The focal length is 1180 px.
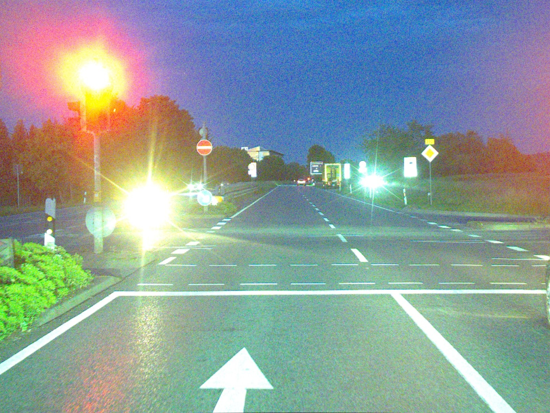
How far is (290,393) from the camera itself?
26.9ft

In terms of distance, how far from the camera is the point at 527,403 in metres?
7.85

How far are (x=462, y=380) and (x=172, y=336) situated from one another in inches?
133

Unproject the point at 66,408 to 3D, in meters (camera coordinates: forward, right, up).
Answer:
(7.69, -1.36, -1.31)

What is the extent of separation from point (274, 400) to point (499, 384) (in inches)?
70.1

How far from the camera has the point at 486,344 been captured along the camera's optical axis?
417 inches

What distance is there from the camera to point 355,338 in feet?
35.8

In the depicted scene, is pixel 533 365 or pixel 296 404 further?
pixel 533 365

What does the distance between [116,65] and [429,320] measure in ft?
34.2

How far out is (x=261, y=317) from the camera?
12623mm

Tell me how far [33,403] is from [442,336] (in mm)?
4628

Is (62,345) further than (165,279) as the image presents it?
No

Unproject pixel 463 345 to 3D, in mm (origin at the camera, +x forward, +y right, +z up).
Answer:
(10516, 1687, -1230)

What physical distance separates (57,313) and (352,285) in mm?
5369

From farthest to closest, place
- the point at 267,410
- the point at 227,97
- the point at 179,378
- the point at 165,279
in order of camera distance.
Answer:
the point at 227,97, the point at 165,279, the point at 179,378, the point at 267,410

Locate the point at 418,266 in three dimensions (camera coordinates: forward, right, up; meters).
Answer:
(20.06, 2.45, -1.01)

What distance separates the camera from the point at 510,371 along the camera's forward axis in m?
9.19

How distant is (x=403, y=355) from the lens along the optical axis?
1006 centimetres

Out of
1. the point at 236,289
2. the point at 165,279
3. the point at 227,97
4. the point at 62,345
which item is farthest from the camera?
the point at 227,97

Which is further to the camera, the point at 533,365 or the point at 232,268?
the point at 232,268

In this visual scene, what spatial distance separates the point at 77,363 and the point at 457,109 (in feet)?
157

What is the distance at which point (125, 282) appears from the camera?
1664 centimetres

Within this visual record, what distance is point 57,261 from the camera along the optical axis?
1374 centimetres
